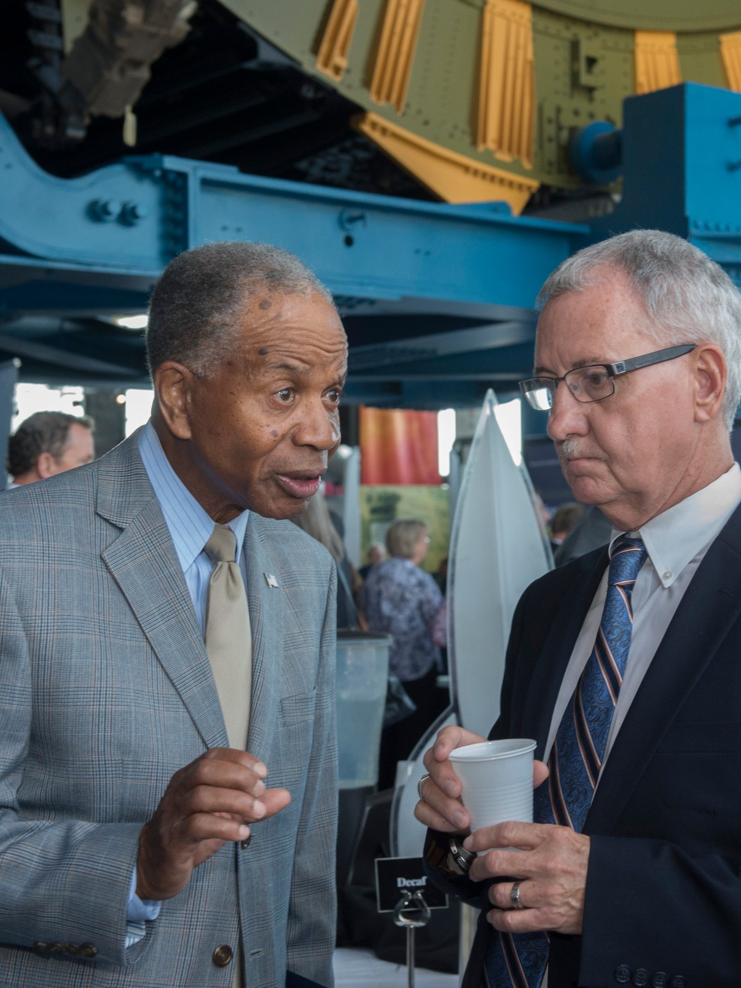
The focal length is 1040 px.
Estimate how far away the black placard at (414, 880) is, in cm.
257.0
